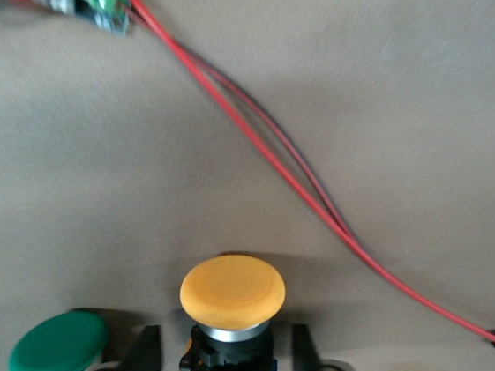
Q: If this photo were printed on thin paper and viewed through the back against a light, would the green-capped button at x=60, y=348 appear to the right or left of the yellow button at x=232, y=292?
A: right
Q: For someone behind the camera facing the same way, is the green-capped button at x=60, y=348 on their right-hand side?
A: no
